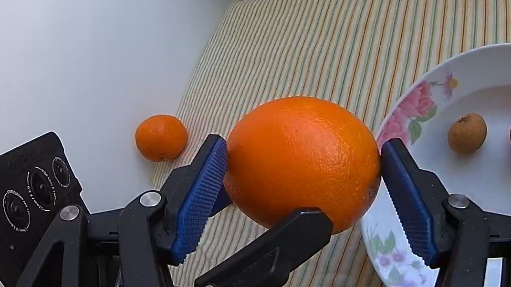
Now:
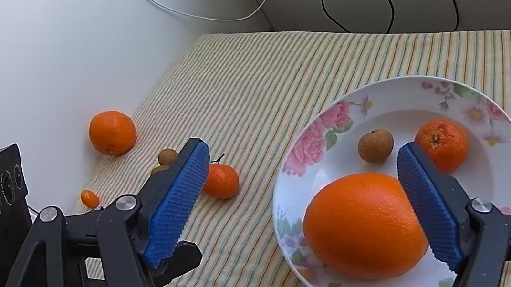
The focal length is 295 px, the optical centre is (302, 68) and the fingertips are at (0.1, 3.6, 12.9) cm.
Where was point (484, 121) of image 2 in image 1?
out of view
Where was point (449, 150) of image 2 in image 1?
out of view
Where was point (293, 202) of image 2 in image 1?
[381, 215]
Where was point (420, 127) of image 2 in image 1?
out of view
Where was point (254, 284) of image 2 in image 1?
out of view
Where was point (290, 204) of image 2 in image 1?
[378, 218]
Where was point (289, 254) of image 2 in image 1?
[385, 275]
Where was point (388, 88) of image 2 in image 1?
[474, 61]
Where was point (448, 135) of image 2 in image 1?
out of view
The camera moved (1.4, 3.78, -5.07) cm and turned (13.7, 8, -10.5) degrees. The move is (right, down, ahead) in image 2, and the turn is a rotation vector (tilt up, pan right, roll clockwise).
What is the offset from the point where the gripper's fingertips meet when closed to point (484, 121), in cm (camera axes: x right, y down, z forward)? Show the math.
Same point in image 1: out of view, so can't triangulate
Depth by eye ≈ 16.7 cm
Right of the camera ≈ 12.1 cm
Down from the camera ≈ 3.6 cm
From the fingertips = (right, down, depth) − fingertips = (12.1, 3.6, 16.7) − (0.1, 3.6, 12.9) = (12.0, 0.0, 3.8) cm
Is that point where the fingertips would close? no
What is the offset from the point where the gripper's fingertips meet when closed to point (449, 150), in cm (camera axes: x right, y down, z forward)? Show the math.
Same point in image 1: out of view, so can't triangulate
Depth by eye ≈ 16.0 cm
Right of the camera ≈ 9.1 cm
Down from the camera ≈ 5.1 cm
From the fingertips = (right, down, depth) − fingertips = (9.1, 5.1, 16.0) − (0.1, 3.6, 12.9) = (9.0, 1.5, 3.1) cm
Is that point where the fingertips would close? no
